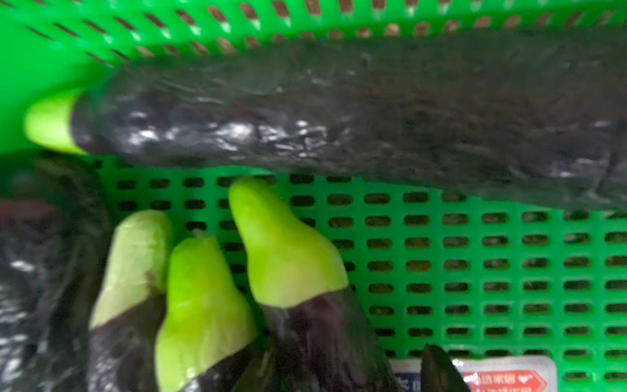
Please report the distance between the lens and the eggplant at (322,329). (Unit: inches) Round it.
3 in.
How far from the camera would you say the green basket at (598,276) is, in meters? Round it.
0.10 m.
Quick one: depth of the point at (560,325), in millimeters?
100 mm.
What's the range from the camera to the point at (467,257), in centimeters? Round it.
10 cm.
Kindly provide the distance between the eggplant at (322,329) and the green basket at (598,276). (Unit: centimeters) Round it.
9 cm.
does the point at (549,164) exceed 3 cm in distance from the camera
Yes.
